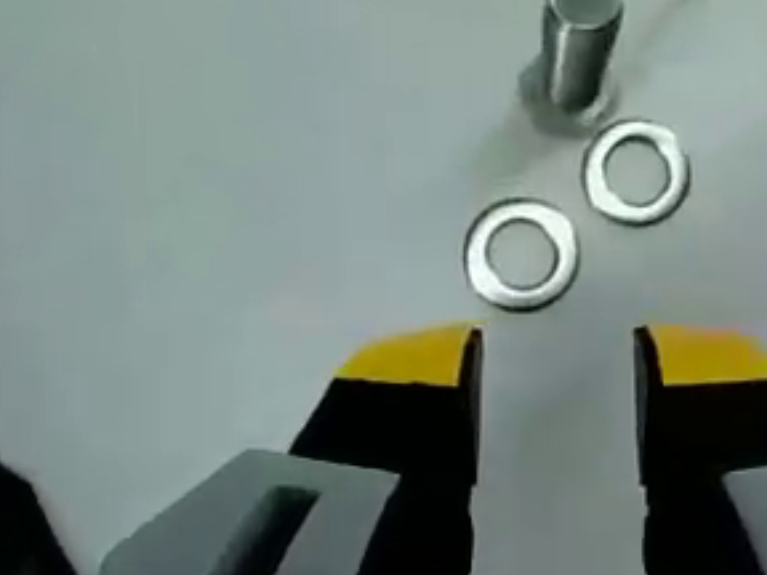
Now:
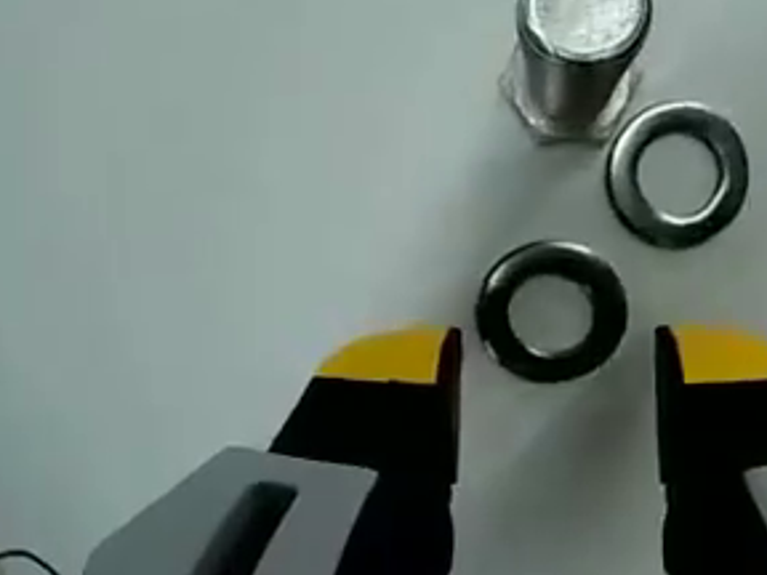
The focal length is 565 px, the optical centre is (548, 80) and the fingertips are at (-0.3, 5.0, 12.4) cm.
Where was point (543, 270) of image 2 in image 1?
[521, 222]
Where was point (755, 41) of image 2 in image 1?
[712, 93]
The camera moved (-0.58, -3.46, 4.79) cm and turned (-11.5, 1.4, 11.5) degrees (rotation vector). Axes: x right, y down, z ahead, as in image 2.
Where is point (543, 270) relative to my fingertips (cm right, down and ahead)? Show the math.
Same point in image 1: (521, 222)
Lens distortion: small
Without the rotation = (521, 222) rotated by (11.5, -1.4, -11.5) degrees = (525, 110)
Disparity in y = 110 − 270 = -160 px
Pixels from centre = 110 − 80 = 30 px
Depth = (focal length × move down − pixels from centre × move ahead) / disparity = (565 × (-3.46) − 30 × 4.79) / (-160) = (-1954.9 − 143.7) / (-160) = -2098.6 / (-160) = 13.1 cm
Right of the camera ≈ -0.1 cm
Down from the camera ≈ 4.6 cm
From the fingertips = (right, down, depth) − fingertips = (-0.1, 4.6, 13.1) − (-0.3, 5.0, 12.4) = (0.2, -0.4, 0.7) cm
Would the fingertips close on that exact spot? maybe
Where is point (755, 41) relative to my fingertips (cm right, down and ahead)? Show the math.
Same point in image 1: (712, 93)
Lens distortion: small
Without the rotation = (712, 93) rotated by (11.5, -1.4, -11.5) degrees = (688, -53)
Disparity in y = -53 − 41 = -94 px
Pixels from centre = -53 − 80 = -133 px
Depth = (focal length × move down − pixels from centre × move ahead) / disparity = (565 × (-3.46) − (-133) × 4.79) / (-94) = (-1954.9 − (-637.07)) / (-94) = -1317.83 / (-94) = 14.0 cm
Right of the camera ≈ 5.3 cm
Down from the camera ≈ -1.0 cm
From the fingertips = (right, down, depth) − fingertips = (5.3, -1.0, 14.0) − (-0.3, 5.0, 12.4) = (5.6, -6.0, 1.6) cm
Would the fingertips close on that exact spot? no
